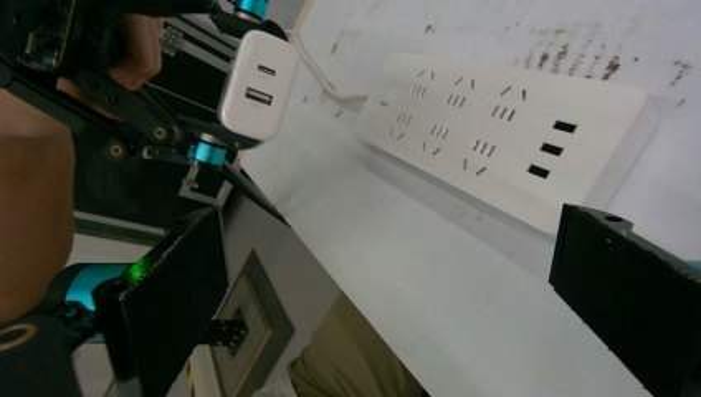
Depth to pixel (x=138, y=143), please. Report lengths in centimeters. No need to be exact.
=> In camera coordinates, pixel (x=138, y=143) has a depth of 18 cm.
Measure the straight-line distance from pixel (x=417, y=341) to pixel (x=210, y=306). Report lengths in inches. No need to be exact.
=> The estimated distance from pixel (x=210, y=306) to pixel (x=417, y=341) is 8 in.
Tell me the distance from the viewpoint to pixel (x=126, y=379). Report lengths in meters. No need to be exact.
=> The distance from the camera to pixel (x=126, y=379) is 0.06 m.
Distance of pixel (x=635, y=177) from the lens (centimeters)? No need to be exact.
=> Pixel (x=635, y=177) lies at roughly 19 cm from the camera.
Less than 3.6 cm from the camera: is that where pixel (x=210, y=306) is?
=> no
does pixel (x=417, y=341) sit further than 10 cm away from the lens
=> yes
